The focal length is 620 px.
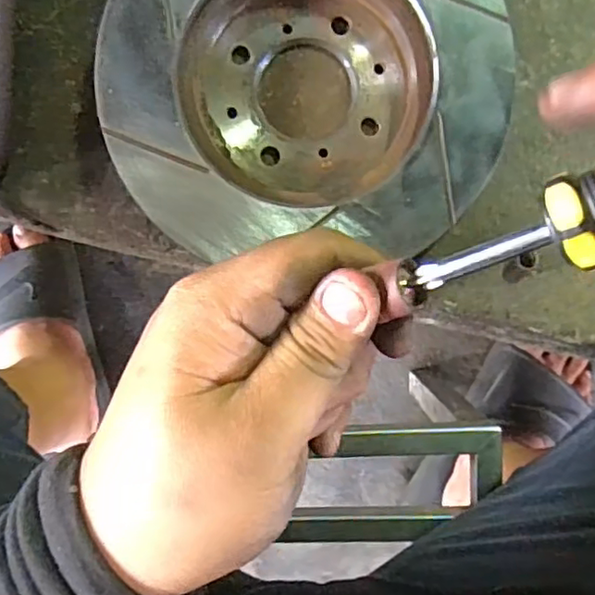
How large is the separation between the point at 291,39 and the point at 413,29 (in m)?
0.083

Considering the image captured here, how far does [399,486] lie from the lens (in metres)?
0.680

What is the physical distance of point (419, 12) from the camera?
36.5cm

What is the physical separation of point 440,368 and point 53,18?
49.0cm

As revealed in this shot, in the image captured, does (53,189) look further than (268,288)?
Yes

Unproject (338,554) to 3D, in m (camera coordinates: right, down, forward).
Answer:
(0.044, 0.275, 0.682)

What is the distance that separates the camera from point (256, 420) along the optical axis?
5.85 inches

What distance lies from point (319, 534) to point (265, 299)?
0.330m

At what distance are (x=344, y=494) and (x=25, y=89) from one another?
507 mm

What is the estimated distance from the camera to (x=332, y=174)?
409mm

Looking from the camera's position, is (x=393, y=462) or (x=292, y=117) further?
(x=393, y=462)

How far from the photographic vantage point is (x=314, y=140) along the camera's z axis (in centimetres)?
41.5

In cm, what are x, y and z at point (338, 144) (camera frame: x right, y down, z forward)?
(2.8, -10.4, 41.3)

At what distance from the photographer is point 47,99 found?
413mm

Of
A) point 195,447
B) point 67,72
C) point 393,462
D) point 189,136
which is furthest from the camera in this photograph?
point 393,462

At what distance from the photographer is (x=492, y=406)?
24.33 inches

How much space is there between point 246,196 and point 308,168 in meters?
0.059

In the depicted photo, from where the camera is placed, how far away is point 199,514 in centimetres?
14.9

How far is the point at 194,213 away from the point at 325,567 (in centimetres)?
46.8

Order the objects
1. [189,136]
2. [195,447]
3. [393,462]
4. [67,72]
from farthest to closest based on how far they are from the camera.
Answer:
[393,462]
[67,72]
[189,136]
[195,447]

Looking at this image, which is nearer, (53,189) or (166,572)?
(166,572)

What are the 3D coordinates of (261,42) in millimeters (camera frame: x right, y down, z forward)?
(-24, -172, 405)

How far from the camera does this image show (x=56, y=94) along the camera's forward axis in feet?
1.356
